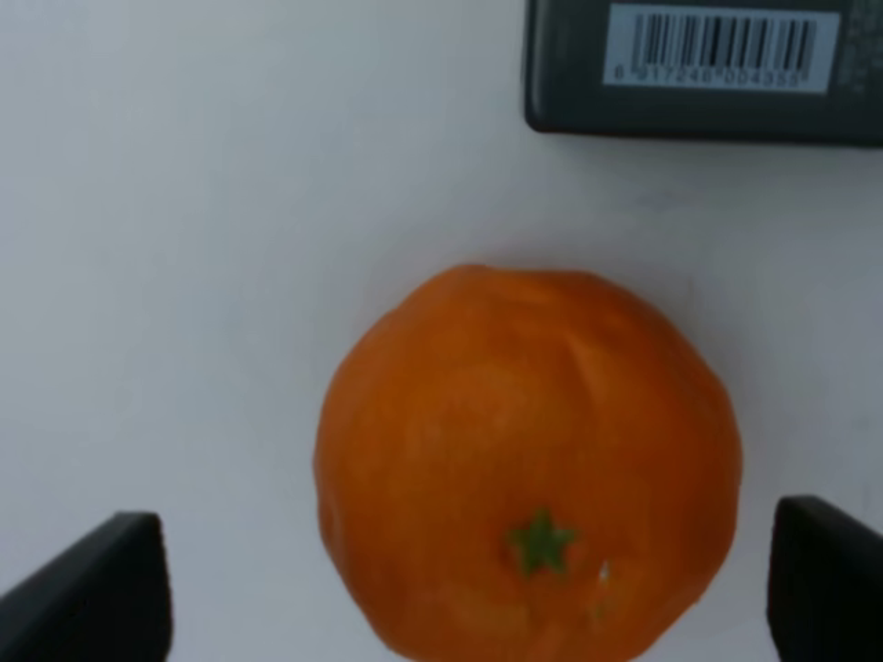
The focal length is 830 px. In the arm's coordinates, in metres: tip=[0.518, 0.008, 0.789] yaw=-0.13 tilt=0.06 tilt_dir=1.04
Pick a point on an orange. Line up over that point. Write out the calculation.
Orange: pixel (524, 457)
Spot straight below the gripper: (469, 511)
Error right in the image ~ 0.008 m
Error up in the image ~ 0.008 m
Image right, in the arm's axes = (cos(yaw), sin(yaw)) = (cos(-0.13), sin(-0.13)) = (0.992, -0.130)
Image up, in the arm's axes = (-sin(yaw), cos(yaw)) = (0.130, 0.992)
Move = error right * image right + error up * image up = 0.008 * (0.992, -0.130) + 0.008 * (0.130, 0.992) = (0.009, 0.007) m
Target = tip + move = (0.518, 0.008) + (0.009, 0.007) = (0.527, 0.015) m
Length of the move = sqrt(0.009**2 + 0.007**2) = 0.011 m
Lined up to begin with (within 0.02 m)? 0.011 < 0.02, so yes
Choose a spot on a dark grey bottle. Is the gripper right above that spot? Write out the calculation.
Dark grey bottle: pixel (690, 71)
Spot straight below the gripper: (469, 511)
Error right in the image ~ 0.039 m
Error up in the image ~ 0.064 m
Image right, in the arm's axes = (cos(yaw), sin(yaw)) = (cos(-0.13), sin(-0.13)) = (0.992, -0.130)
Image up, in the arm's axes = (-sin(yaw), cos(yaw)) = (0.130, 0.992)
Move = error right * image right + error up * image up = 0.039 * (0.992, -0.130) + 0.064 * (0.130, 0.992) = (0.047, 0.058) m
Target = tip + move = (0.518, 0.008) + (0.047, 0.058) = (0.565, 0.066) m
Length of the move = sqrt(0.047**2 + 0.058**2) = 0.075 m
Lined up (within 0.02 m)? 0.075 >= 0.02, so no
